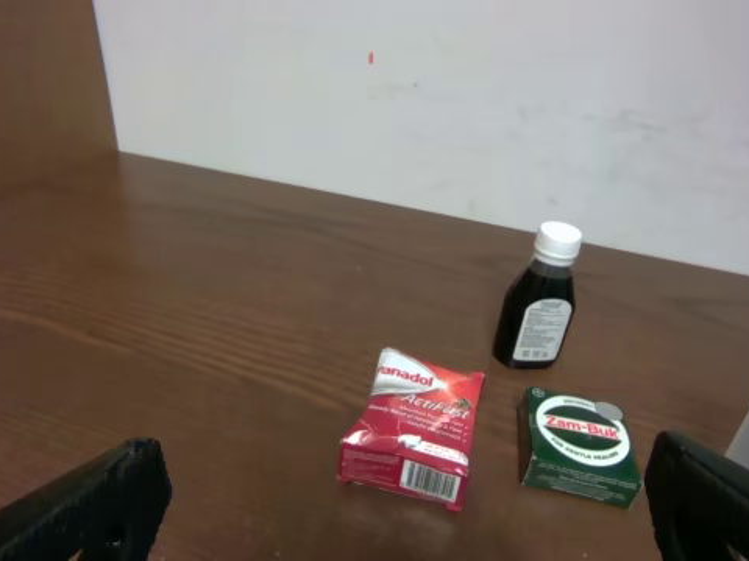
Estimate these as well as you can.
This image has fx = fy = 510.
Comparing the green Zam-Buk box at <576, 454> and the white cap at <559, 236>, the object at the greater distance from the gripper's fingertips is the white cap.
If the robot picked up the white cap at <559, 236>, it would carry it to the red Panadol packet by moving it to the left in the frame.
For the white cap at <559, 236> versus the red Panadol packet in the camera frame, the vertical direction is up.
